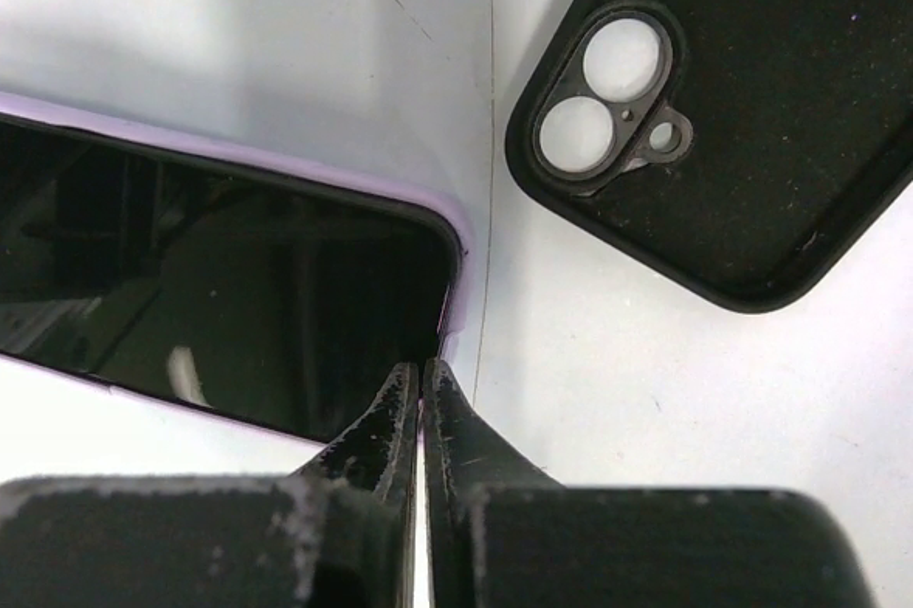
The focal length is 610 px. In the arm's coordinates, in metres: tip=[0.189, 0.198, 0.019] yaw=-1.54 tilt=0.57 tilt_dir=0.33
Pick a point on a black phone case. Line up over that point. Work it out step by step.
Black phone case: at (786, 25)
Where the gripper would land: (416, 347)
Error right in the picture ≈ 0.075 m
Error up in the picture ≈ 0.076 m
Picture right, in the arm's axes = (cos(yaw), sin(yaw)) = (cos(-1.54), sin(-1.54)) = (0.031, -1.000)
Picture up, in the arm's axes = (-sin(yaw), cos(yaw)) = (1.000, 0.031)
Move = error right × picture right + error up × picture up = 0.075 × (0.031, -1.000) + 0.076 × (1.000, 0.031) = (0.078, -0.073) m
Target = tip + move = (0.189, 0.198) + (0.078, -0.073) = (0.267, 0.125) m
Distance to move = √(0.078² + (-0.073)²) = 0.107 m
Lined up before the move (within 0.02 m)? 0.107 ≥ 0.02, so no
